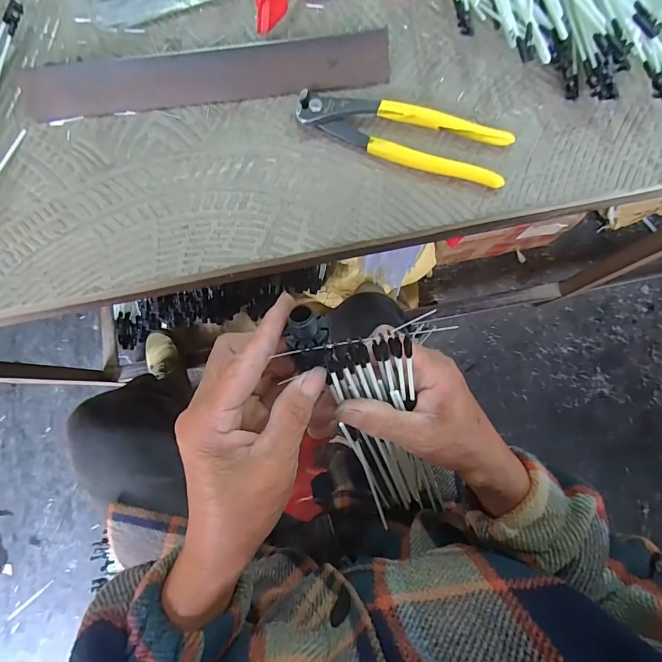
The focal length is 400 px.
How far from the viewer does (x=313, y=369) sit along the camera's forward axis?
8.44 inches

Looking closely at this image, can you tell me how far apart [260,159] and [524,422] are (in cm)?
101.8

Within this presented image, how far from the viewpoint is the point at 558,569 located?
0.262m

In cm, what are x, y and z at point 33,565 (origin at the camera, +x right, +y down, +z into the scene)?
(-78.0, 61.6, 105.5)

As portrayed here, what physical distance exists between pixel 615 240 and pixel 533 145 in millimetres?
1099

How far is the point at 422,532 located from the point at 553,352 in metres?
0.926

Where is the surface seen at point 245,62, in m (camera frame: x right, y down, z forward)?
(-0.066, -0.207, 0.310)

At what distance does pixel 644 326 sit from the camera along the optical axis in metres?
1.142

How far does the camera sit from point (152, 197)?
311mm

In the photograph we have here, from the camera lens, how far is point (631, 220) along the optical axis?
116.0 cm

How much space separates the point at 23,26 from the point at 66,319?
97.1 cm

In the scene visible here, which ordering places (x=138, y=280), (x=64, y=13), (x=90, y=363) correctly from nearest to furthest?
1. (x=138, y=280)
2. (x=64, y=13)
3. (x=90, y=363)

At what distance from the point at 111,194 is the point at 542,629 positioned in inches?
15.54

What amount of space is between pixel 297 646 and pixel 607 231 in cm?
135.6

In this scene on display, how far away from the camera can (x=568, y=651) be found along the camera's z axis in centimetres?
19.4

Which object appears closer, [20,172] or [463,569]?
[463,569]

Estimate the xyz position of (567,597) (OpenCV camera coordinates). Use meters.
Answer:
(0.133, 0.150, 0.226)

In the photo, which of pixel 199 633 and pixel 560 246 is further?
pixel 560 246

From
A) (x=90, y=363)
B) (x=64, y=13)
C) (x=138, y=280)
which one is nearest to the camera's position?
(x=138, y=280)

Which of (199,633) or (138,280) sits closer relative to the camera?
(199,633)

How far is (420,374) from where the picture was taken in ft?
0.767

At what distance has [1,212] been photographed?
0.308m

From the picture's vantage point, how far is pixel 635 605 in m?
0.246
